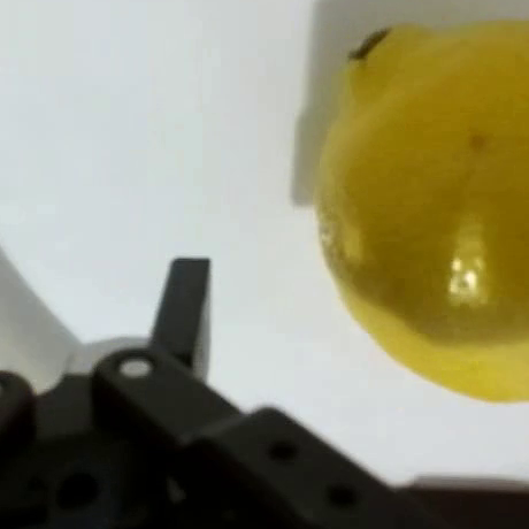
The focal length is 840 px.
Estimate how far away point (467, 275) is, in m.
0.135
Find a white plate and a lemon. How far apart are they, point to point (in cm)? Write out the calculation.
White plate: at (110, 46), depth ≈ 17.4 cm
Lemon: at (507, 214), depth ≈ 13.5 cm
Offset in the image plane ≈ 8.0 cm
Depth offset = 17.4 - 13.5 = 3.9 cm
Total distance = √(offset in the image plane² + depth offset²) = √(8.0² + 3.9²) = 8.9 cm
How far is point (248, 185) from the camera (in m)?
0.185
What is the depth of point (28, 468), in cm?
10.8
